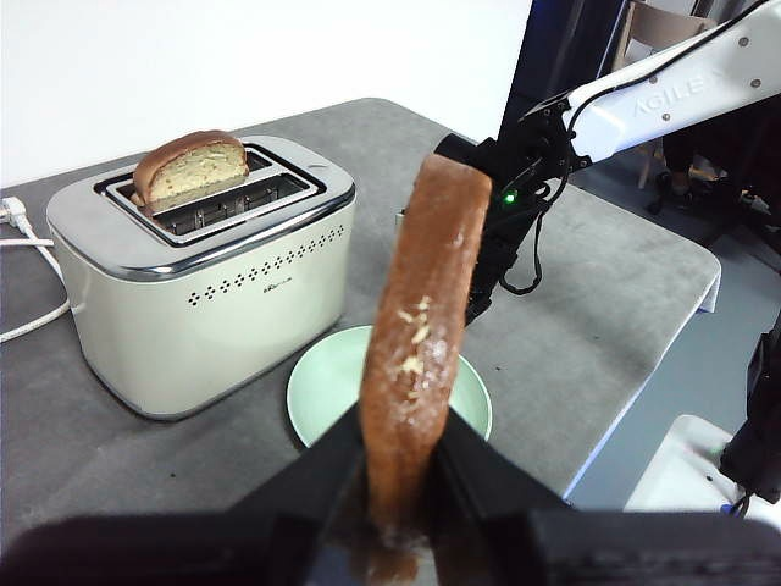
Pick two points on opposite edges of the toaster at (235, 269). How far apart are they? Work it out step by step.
Actual size ≈ 25.1 cm
Edge pixels: (72, 313), (349, 240)
Size in the image = √((349 - 72)² + (313 - 240)²) = 286 px
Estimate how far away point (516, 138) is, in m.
0.486
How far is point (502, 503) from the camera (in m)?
0.080
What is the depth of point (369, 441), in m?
0.098
